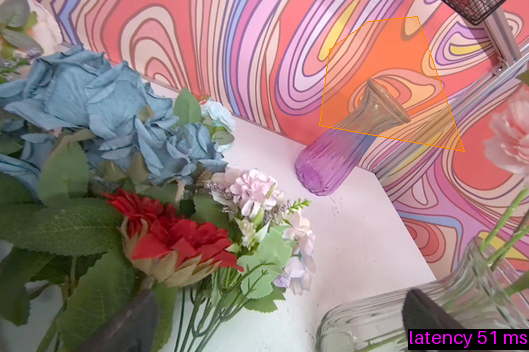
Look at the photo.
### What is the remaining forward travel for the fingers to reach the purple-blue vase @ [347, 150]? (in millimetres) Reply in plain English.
Roughly 369 millimeters.

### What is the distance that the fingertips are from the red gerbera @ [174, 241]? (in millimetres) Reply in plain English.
83 millimeters, roughly.

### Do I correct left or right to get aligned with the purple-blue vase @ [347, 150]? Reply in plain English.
Right, that's it.

